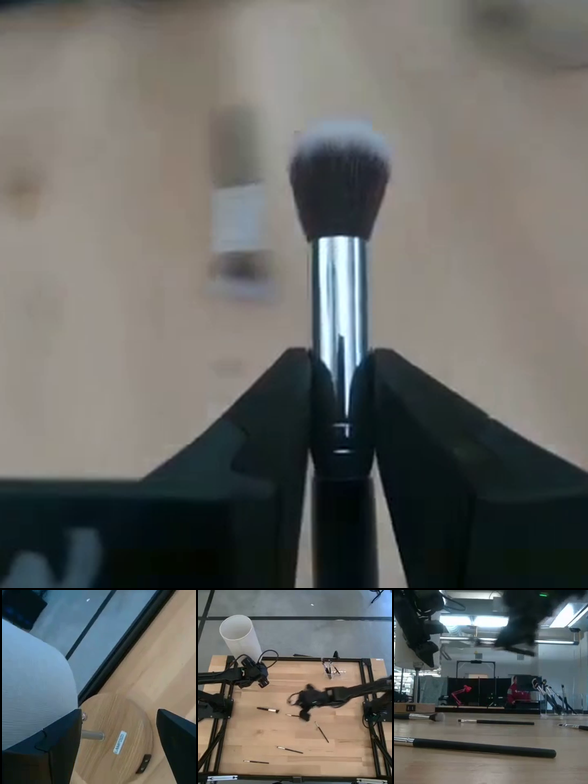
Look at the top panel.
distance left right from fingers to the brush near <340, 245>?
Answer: Should be 1 millimetre to the left.
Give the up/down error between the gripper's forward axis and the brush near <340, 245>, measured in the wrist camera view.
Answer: It's 29 millimetres up.
